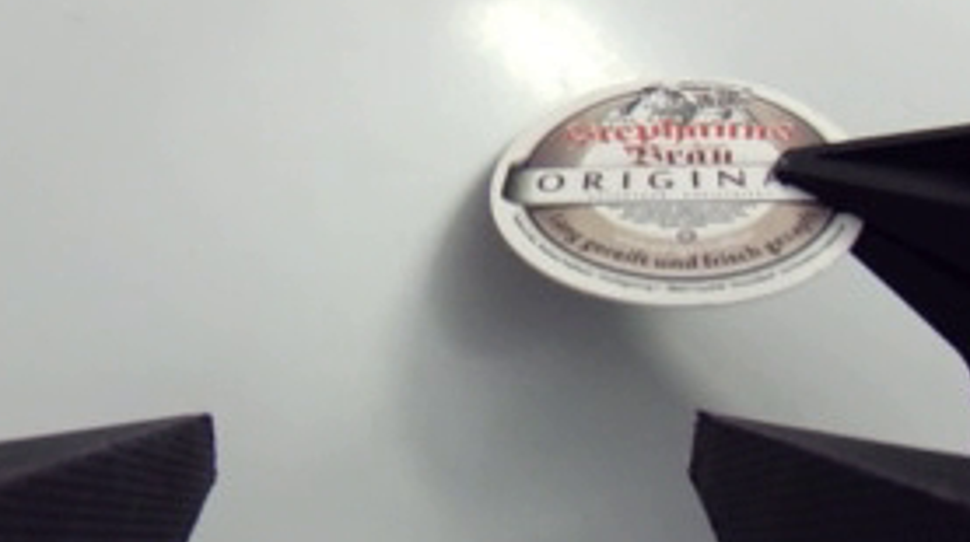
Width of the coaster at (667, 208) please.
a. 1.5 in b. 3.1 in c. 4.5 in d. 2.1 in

b. 3.1 in

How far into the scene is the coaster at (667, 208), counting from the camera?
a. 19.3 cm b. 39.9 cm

a. 19.3 cm

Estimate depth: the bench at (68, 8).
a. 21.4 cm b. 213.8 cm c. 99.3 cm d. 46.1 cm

a. 21.4 cm

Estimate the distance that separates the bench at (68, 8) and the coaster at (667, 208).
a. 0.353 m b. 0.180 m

b. 0.180 m

